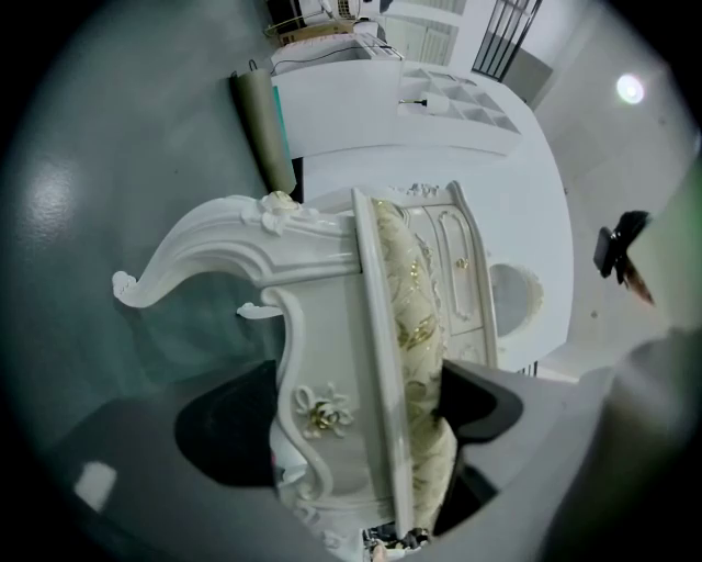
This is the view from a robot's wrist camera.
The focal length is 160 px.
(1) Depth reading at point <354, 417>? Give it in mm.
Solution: 77 millimetres
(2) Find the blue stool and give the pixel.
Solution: This image doesn't seem to have a blue stool in it.
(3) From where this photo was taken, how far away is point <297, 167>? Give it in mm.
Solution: 912 millimetres
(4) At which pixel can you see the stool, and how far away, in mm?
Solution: <328, 384>, 81 millimetres
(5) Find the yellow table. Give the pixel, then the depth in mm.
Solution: I can't see the yellow table here.
